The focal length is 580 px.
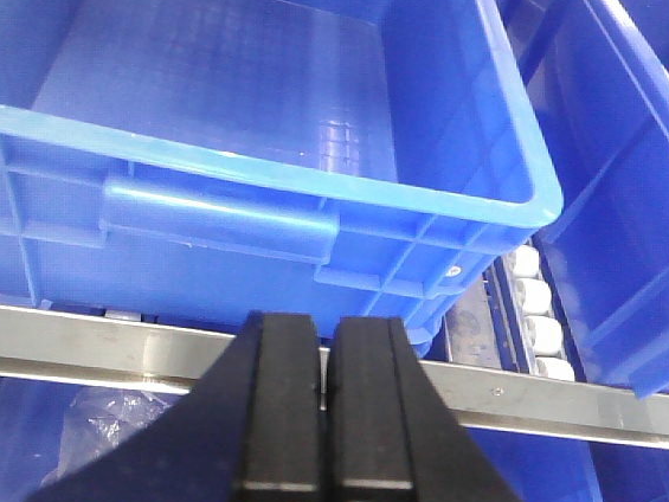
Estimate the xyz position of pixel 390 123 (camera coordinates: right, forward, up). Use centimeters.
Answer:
(5.2, 54.0, 11.8)

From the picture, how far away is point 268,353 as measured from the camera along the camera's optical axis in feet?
0.334

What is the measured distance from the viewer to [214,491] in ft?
0.214

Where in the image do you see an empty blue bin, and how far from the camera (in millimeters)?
(272, 123), 500 millimeters

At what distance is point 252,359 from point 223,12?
0.548 m

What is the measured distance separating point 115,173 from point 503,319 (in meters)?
0.310

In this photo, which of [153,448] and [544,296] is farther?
[544,296]

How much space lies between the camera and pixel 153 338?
354mm

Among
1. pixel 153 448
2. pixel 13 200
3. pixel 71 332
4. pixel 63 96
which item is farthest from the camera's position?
pixel 63 96

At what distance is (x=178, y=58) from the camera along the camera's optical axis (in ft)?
1.678

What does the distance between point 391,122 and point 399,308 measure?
0.251 metres

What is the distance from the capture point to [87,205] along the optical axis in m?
0.263

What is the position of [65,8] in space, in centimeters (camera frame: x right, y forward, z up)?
(-22.3, 47.2, 20.1)

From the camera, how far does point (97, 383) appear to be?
1.243 feet

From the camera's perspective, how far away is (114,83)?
1.534 feet

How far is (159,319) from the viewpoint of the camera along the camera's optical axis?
0.353 metres

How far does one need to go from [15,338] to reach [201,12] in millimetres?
365

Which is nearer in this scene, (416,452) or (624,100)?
(416,452)

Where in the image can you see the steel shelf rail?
[605, 403]
